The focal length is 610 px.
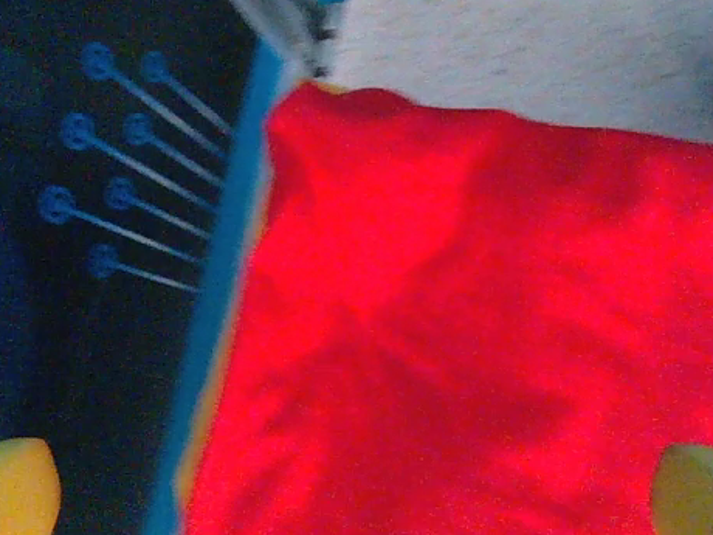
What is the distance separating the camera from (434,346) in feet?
0.67

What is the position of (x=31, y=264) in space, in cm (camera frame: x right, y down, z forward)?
(-14.9, -0.1, 27.1)

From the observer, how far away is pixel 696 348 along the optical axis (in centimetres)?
18.8

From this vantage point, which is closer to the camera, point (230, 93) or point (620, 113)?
point (620, 113)

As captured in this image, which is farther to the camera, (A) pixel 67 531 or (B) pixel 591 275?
(A) pixel 67 531

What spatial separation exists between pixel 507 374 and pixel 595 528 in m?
0.05

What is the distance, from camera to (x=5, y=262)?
0.847ft

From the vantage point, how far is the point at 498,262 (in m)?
0.20

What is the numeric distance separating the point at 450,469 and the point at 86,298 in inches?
8.21

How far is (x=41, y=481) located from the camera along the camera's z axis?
90 mm

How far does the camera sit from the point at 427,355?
0.668 ft

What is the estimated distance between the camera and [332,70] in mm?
400

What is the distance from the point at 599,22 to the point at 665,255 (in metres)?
0.22

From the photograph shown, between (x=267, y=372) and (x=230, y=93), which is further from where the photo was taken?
(x=230, y=93)

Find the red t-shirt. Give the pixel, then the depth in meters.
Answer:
[498,365], 0.197 meters

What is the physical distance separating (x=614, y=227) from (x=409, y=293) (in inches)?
2.75

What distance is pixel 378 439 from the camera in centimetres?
19.8

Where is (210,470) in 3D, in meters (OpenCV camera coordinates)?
(-0.048, 0.066, 0.196)
